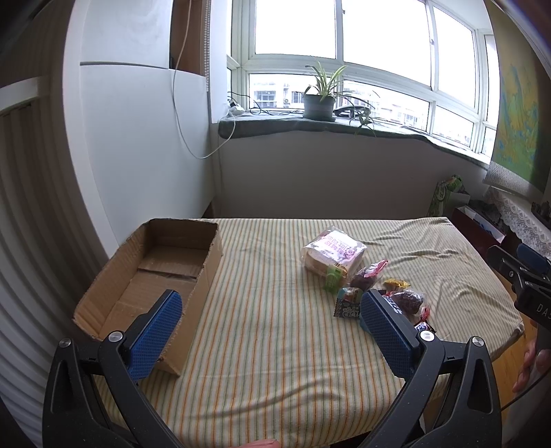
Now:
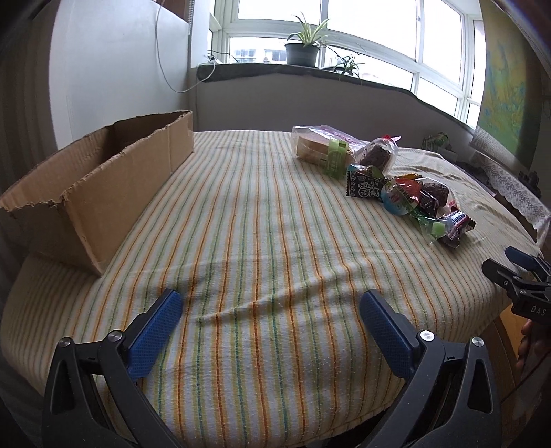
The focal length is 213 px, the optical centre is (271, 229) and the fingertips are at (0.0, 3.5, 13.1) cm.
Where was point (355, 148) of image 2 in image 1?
[350, 263]
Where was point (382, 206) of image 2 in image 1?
[358, 323]
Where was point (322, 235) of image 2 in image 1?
[307, 357]
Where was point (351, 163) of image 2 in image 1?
[343, 285]
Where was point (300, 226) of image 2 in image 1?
[295, 350]
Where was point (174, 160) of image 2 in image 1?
[209, 276]
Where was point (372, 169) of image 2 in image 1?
[358, 292]
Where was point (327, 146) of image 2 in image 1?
[327, 267]
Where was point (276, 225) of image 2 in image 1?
[280, 349]
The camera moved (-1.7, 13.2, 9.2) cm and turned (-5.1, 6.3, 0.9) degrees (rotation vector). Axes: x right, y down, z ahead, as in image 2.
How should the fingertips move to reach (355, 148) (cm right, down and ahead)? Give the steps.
Same point in image 1: (350, 263)
Lens distortion: too large to triangulate
Depth by eye ~ 25.1 cm
Right of the camera ~ 11.2 cm
Down from the camera ~ -10.7 cm
Offset = (right, down, depth) - fingertips = (11.2, -10.7, 25.1) - (0.0, 3.5, 13.1) = (11.2, -14.2, 12.0) cm
If I closed now, would that point be between the fingertips? no
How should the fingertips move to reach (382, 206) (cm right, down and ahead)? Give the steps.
Same point in image 1: (358, 323)
Lens distortion: too large to triangulate
Depth by eye ~ 19.4 cm
Right of the camera ~ 11.2 cm
Down from the camera ~ -2.4 cm
Offset = (right, down, depth) - fingertips = (11.2, -2.4, 19.4) - (0.0, 3.5, 13.1) = (11.2, -5.9, 6.3) cm
If I closed now, would that point be between the fingertips? no
